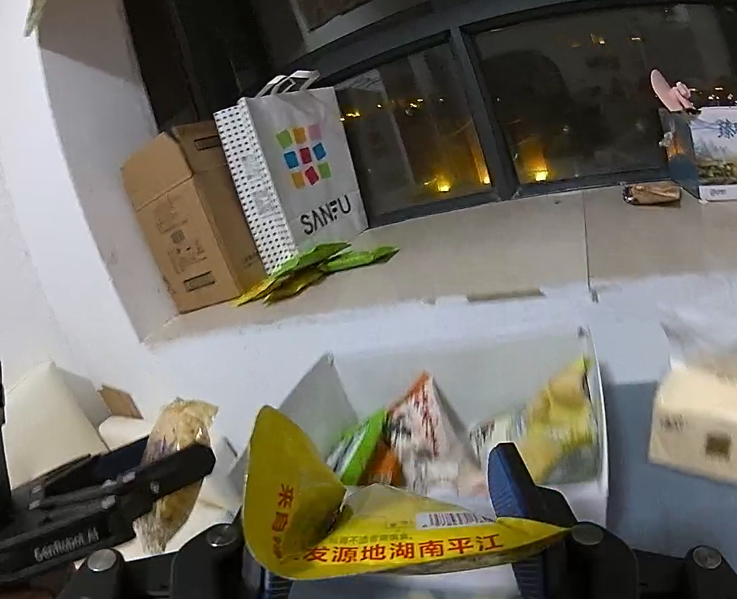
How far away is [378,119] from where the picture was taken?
100.5cm

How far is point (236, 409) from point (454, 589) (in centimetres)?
62.6

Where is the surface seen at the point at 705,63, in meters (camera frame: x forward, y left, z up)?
(0.573, -0.696, 0.544)

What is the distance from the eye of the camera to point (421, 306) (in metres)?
0.501

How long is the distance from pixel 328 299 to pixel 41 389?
1.021m

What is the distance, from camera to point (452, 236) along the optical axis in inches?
29.21

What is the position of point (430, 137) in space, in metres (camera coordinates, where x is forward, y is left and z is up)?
(0.968, -0.146, 0.400)

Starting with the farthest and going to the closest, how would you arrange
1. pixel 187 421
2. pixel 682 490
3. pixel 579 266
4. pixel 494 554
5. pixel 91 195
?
pixel 91 195 > pixel 579 266 > pixel 682 490 > pixel 187 421 > pixel 494 554

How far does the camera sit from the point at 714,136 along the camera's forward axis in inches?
18.25

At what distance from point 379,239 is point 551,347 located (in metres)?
0.601

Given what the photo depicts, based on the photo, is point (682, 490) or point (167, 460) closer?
point (167, 460)

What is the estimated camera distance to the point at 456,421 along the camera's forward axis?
43.9 cm

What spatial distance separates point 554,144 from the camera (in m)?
0.836

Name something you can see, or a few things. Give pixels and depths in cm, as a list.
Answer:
- yellow packet (380, 529): 8.2 cm

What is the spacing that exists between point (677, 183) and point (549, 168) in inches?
11.90

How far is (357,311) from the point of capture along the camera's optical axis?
54.9cm

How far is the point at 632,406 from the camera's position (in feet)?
1.223
